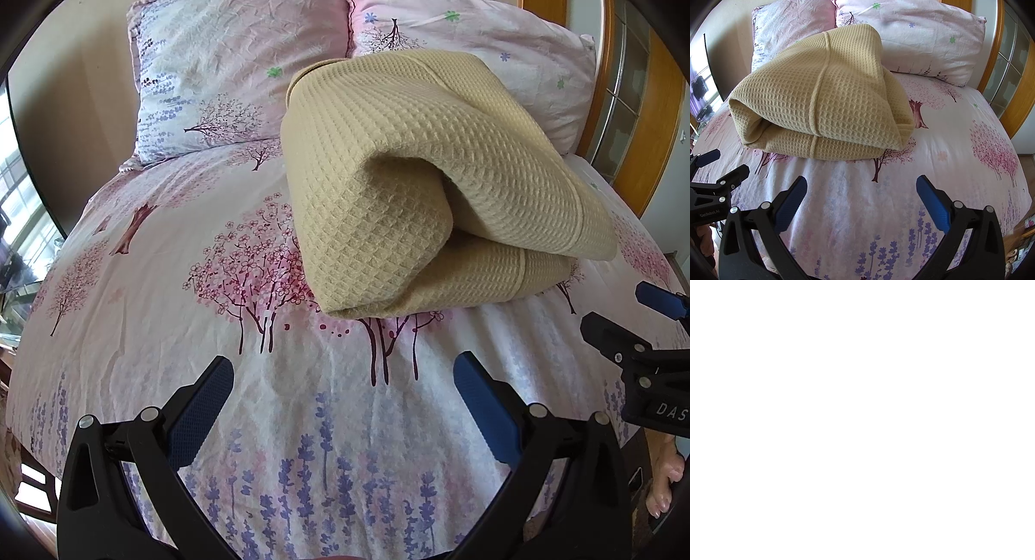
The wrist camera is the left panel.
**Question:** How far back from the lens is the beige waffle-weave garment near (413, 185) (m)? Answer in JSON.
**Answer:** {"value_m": 0.102}

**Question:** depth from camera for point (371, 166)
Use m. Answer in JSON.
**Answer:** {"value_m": 0.094}

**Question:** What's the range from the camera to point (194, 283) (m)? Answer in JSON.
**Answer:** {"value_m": 0.209}

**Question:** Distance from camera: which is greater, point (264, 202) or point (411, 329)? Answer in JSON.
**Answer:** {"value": "point (264, 202)"}

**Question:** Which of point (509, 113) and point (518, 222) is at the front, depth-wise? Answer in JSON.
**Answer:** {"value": "point (518, 222)"}

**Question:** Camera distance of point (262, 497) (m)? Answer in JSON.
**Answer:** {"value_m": 0.109}

